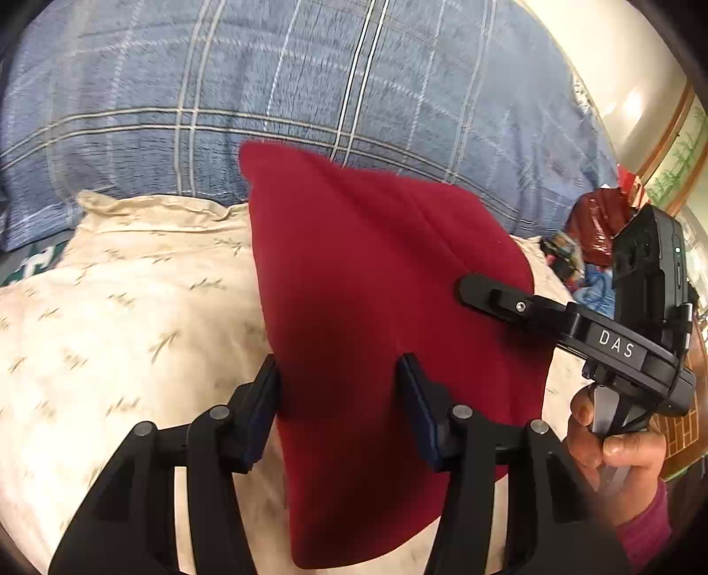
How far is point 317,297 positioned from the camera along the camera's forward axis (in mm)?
119

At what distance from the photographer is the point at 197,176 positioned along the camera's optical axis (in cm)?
21.0

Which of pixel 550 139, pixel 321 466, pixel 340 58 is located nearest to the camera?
pixel 321 466

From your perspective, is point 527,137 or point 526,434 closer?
point 526,434

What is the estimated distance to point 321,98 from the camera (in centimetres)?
20.8

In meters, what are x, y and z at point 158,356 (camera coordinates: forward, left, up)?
(0.137, 0.113, -0.041)

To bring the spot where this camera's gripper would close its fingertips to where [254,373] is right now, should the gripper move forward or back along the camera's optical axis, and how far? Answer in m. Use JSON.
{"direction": "forward", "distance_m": 0.027}

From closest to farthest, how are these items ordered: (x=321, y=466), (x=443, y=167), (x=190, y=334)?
(x=321, y=466), (x=190, y=334), (x=443, y=167)

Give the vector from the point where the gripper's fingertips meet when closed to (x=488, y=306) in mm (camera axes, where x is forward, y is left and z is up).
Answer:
(2, -81, 25)

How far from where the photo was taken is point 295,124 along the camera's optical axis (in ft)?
0.706

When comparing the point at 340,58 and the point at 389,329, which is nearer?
the point at 389,329

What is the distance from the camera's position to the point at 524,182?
0.356 metres

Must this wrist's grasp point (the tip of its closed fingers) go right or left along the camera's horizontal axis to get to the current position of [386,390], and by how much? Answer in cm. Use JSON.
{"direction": "right", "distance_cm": 1.9}

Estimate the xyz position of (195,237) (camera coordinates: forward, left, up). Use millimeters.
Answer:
(210, 126, 45)

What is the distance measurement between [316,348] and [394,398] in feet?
0.127

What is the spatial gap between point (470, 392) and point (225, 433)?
0.114 metres

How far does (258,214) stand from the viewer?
14.1 centimetres

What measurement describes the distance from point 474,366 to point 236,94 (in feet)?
0.875

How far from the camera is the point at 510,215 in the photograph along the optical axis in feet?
1.297

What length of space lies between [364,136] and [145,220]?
0.748ft

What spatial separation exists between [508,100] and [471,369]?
37.7 cm

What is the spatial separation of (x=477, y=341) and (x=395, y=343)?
0.168ft

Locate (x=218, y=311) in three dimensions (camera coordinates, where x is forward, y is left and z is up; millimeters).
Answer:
(170, 82, -15)

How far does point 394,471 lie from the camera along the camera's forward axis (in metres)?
0.092

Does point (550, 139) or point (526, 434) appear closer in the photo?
point (526, 434)

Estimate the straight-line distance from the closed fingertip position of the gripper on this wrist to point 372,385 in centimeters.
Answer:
2.9

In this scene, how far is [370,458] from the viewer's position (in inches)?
3.68
